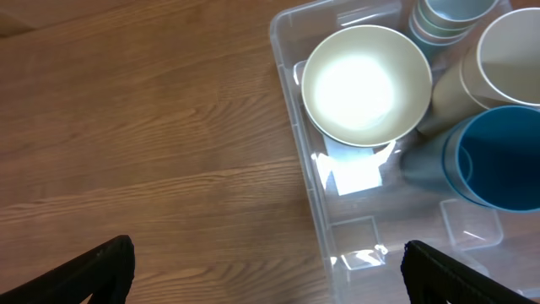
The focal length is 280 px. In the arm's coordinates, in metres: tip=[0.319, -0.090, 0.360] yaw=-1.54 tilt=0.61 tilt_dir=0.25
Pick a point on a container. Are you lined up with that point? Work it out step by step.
Container: at (375, 212)
Where the gripper would land if lowered straight down: (303, 203)
Gap right in the image ≈ 0.115 m
Gap up in the image ≈ -0.013 m
Image right, in the arm's axes = (cos(yaw), sin(yaw)) = (cos(-1.54), sin(-1.54)) = (0.031, -1.000)
Image up, in the arm's axes = (-sin(yaw), cos(yaw)) = (1.000, 0.031)
Move = gap right × image right + gap up × image up = 0.115 × (0.031, -1.000) + (-0.013) × (1.000, 0.031) = (-0.009, -0.115) m
New position = tip + move = (0.319, -0.090) + (-0.009, -0.115) = (0.310, -0.205) m
Length of the move = √((-0.009)² + (-0.115)²) = 0.115 m
Lined up (within 0.02 m)? 0.115 ≥ 0.02, so no
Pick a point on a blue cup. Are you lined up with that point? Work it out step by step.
Blue cup: at (477, 164)
Where the gripper would land if lowered straight down: (303, 203)
Gap right in the image ≈ 0.223 m
Gap up in the image ≈ 0.055 m
Image right, in the arm's axes = (cos(yaw), sin(yaw)) = (cos(-1.54), sin(-1.54)) = (0.031, -1.000)
Image up, in the arm's axes = (-sin(yaw), cos(yaw)) = (1.000, 0.031)
Move = gap right × image right + gap up × image up = 0.223 × (0.031, -1.000) + 0.055 × (1.000, 0.031) = (0.062, -0.221) m
New position = tip + move = (0.319, -0.090) + (0.062, -0.221) = (0.381, -0.311) m
Length of the move = √(0.062² + (-0.221)²) = 0.230 m
Lined up (within 0.02 m)? 0.230 ≥ 0.02, so no
